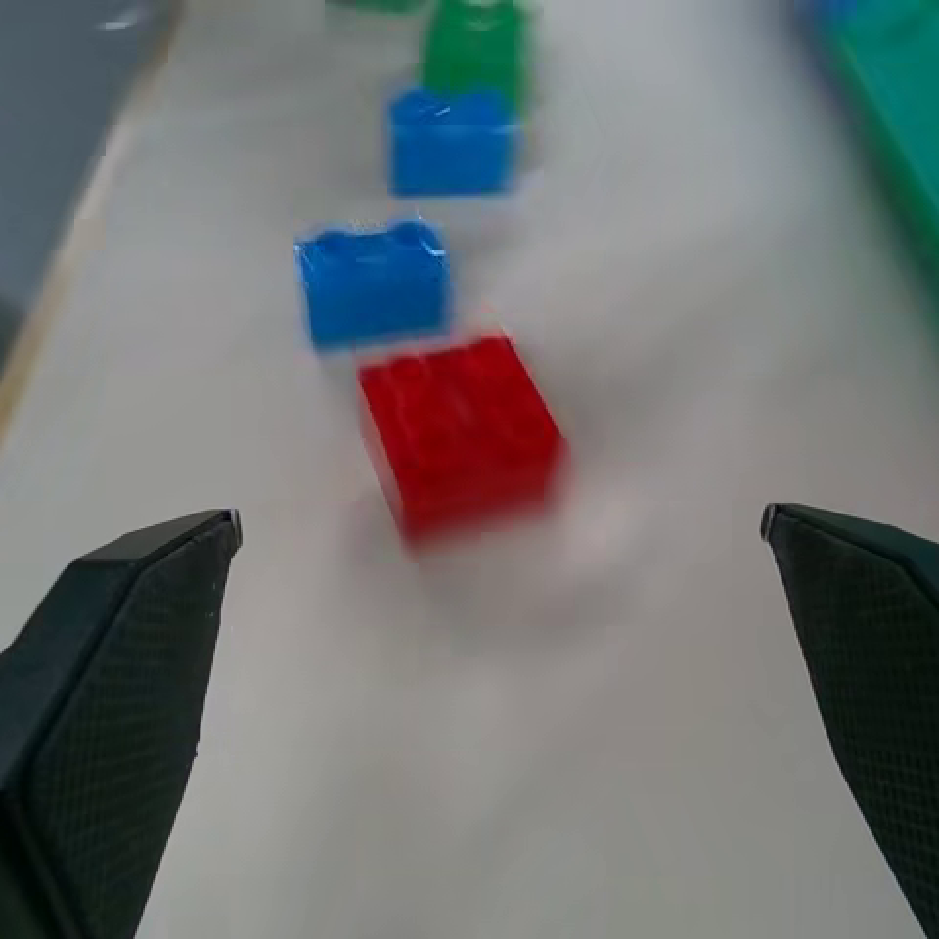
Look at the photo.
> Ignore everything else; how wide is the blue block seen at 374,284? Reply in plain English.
Best guess: 31 mm.
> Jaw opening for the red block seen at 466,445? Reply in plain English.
Maybe 34 mm.
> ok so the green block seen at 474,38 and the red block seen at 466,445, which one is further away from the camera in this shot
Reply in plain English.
That would be the green block.
